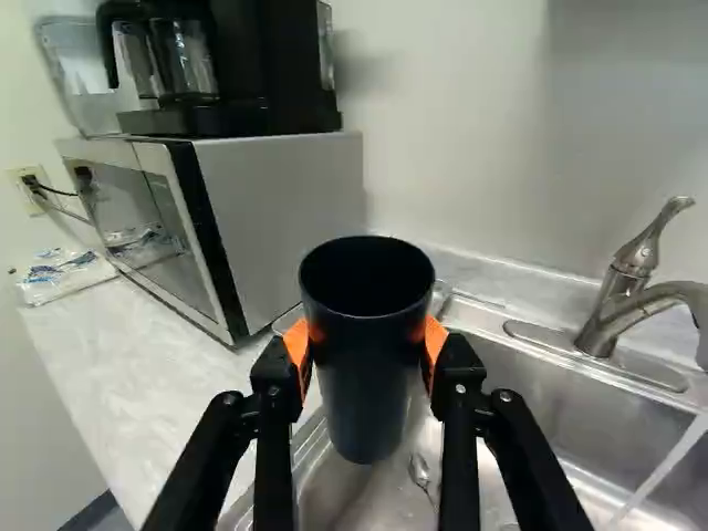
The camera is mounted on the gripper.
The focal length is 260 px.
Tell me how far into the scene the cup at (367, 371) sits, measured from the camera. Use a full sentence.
The distance from the camera to the cup at (367, 371) is 5.6 inches.
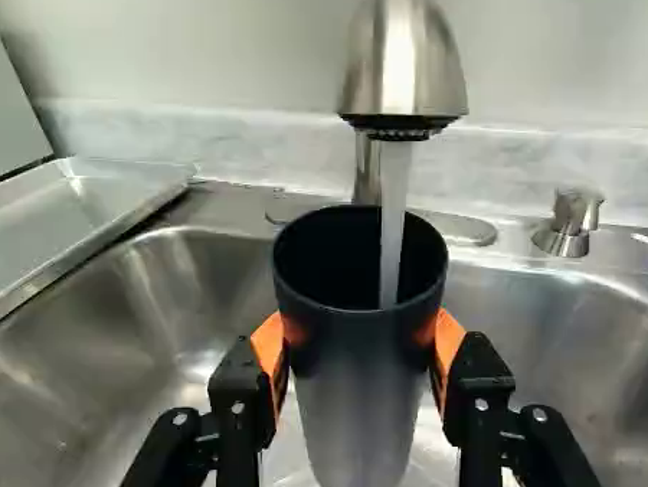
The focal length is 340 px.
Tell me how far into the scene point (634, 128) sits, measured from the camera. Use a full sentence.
The distance from the camera to point (634, 128) is 13.7 inches.
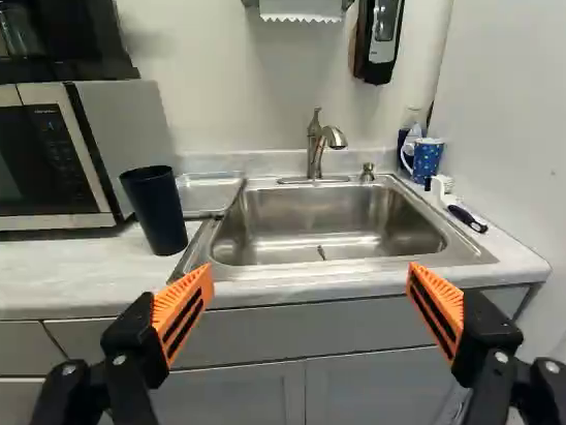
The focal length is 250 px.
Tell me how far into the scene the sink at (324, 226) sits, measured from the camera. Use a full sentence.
The distance from the camera to the sink at (324, 226) is 35.1 inches.
